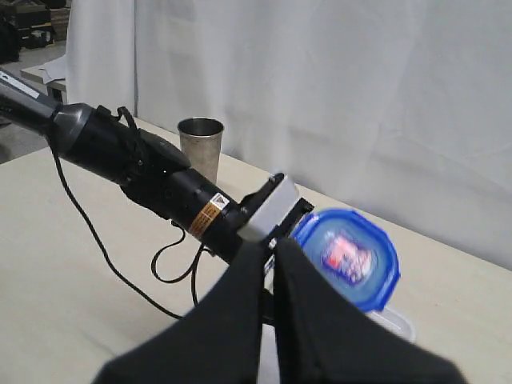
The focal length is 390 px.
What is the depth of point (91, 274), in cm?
61.8
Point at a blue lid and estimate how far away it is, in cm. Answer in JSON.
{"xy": [349, 250], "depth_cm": 32.5}
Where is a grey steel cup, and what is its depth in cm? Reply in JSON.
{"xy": [200, 132], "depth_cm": 79.8}
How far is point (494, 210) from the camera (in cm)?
70.1
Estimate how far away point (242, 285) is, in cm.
8.7
